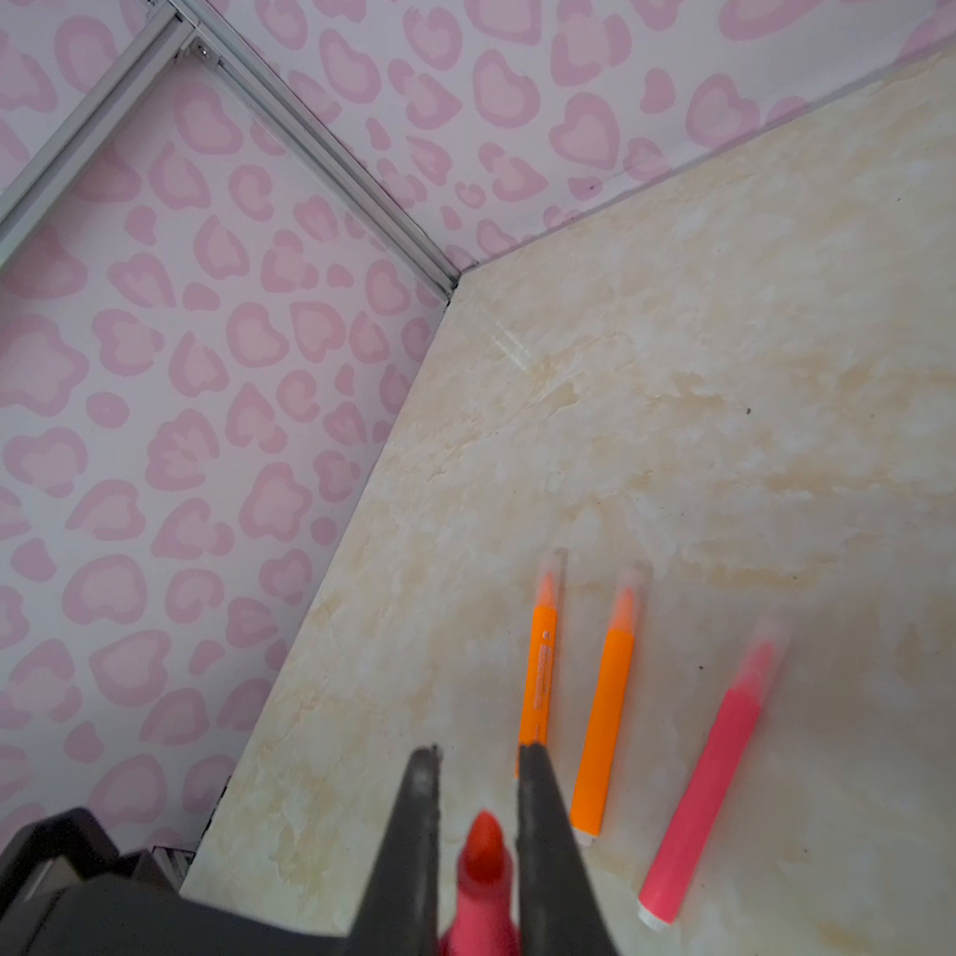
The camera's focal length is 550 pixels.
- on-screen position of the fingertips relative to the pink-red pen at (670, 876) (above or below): above
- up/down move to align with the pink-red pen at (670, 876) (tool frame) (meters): down 0.16
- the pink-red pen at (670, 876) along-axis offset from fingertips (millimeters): 71
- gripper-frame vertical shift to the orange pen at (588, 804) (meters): down 0.17
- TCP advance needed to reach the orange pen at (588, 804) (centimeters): 11
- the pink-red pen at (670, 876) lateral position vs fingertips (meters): right 0.08
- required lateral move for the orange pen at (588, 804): right
